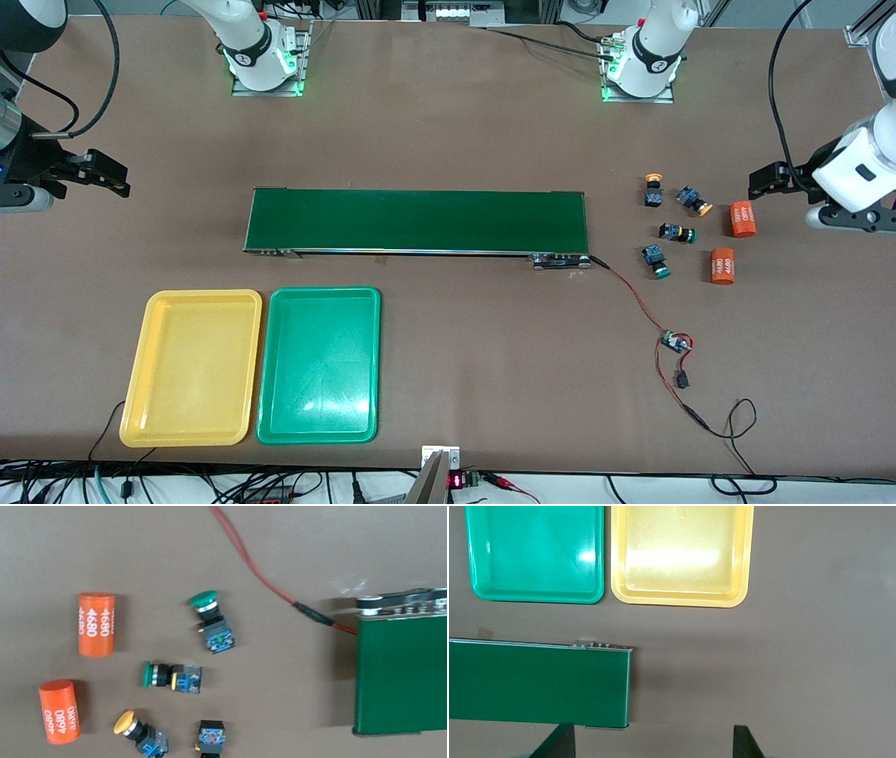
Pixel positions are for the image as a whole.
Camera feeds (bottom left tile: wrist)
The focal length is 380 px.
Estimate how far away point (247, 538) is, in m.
0.489
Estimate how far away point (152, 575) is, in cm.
50.6
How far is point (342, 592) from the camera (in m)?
0.502
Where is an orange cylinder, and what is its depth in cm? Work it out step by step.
Pixel: (58, 712)
Edges: (55, 680), (64, 744)
Size in the image = √((64 − 55)² + (744 − 680)²) = 65 px
Real size ≈ 9.0 cm
Depth = focal length × real size / size in the image = 380 × 9.0 / 65 = 52.6 cm
